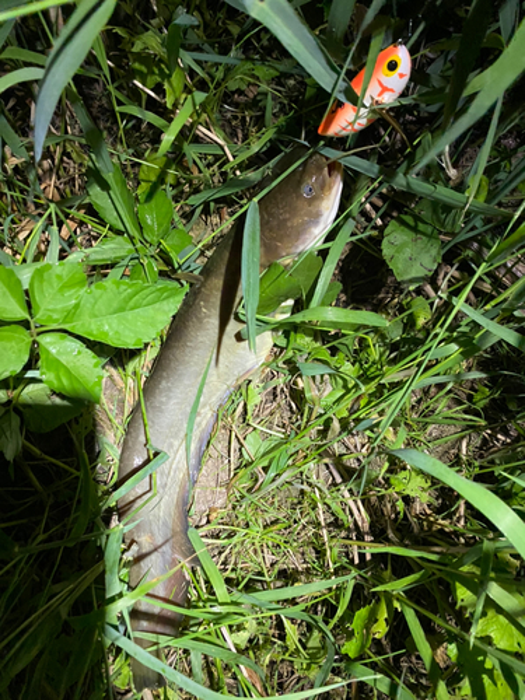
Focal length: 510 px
> Give me the direct distance from the fishing lure at (374, 95) to the broad green leaf at (251, 269). (in millimetres)
118 millimeters
> What depth would a depth sensor at the camera report for the fish body at (182, 382)? (in millimetres)
355 millimeters
> What depth would a depth sensor at the camera report for the fishing lure at (374, 95)? (in millimetres)
285 millimeters
> How much larger is the depth of point (56, 570) than that of point (501, 515)? (in millimetres)
125 millimeters
> Check whether the distance from the camera to the broad green leaf at (251, 269) is below 200 millimeters.
No
> how far is point (501, 515) from the fish body at (182, 382) in real life
(in millimetres)
210 millimeters
